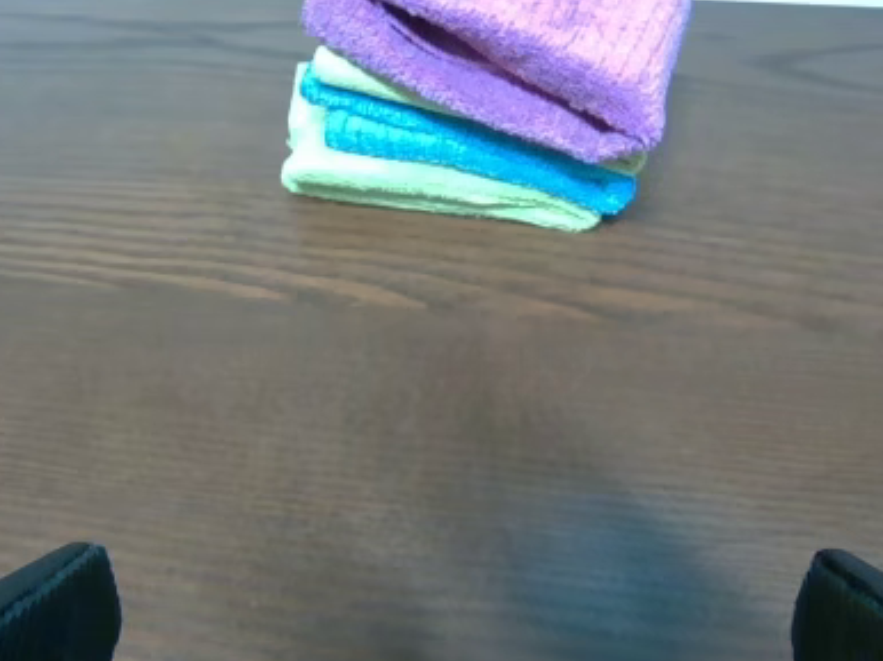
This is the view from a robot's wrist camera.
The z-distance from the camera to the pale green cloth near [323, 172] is 34.8 centimeters.
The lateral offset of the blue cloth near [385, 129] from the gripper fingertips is 2.9 centimeters left.
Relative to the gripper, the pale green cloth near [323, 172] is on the left.
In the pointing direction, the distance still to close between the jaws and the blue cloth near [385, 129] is 26.9 centimeters.
